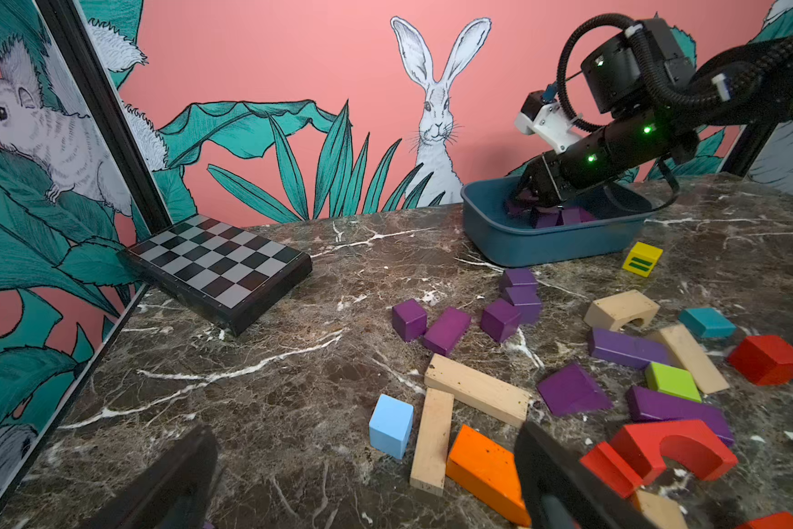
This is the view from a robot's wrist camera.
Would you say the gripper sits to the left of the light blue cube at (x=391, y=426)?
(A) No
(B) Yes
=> B
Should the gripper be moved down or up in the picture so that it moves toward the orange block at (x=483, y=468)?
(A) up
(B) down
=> B
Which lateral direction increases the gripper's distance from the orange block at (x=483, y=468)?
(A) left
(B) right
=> A
